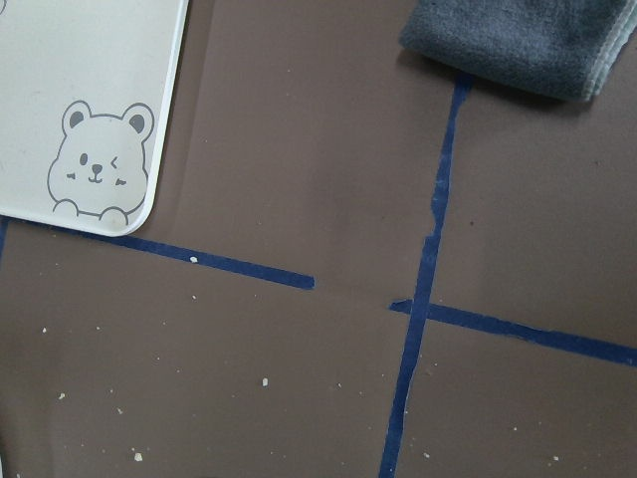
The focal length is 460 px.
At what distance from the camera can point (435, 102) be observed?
0.966ft

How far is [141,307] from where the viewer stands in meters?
0.369

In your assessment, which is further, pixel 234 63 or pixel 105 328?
pixel 105 328

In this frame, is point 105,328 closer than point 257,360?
No

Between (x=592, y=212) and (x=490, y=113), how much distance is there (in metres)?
0.083

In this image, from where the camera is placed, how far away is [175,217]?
1.190 ft

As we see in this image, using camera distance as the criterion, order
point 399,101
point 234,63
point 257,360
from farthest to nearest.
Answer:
point 234,63 > point 257,360 > point 399,101

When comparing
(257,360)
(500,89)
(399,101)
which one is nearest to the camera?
(500,89)

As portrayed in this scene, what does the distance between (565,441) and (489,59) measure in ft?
0.720

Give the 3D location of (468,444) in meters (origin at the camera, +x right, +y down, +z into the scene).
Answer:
(0.088, 0.122, 0.272)

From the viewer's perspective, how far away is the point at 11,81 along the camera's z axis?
44.8cm

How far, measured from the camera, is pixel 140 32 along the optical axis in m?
0.391

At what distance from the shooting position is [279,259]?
327 mm

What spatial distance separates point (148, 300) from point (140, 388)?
7.0cm

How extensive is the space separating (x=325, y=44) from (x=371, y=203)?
12.0 centimetres

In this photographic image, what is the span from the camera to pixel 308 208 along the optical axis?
322 millimetres

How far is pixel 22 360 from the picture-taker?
41.4 centimetres

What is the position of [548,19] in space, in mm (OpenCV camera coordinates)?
(130, -124, 260)

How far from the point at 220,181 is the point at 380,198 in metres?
0.126

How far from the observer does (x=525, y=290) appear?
10.50 inches

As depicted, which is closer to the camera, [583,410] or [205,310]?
[583,410]

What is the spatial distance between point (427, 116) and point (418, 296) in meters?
0.115

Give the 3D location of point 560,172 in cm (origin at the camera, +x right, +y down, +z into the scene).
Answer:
(13.9, -3.7, 26.5)
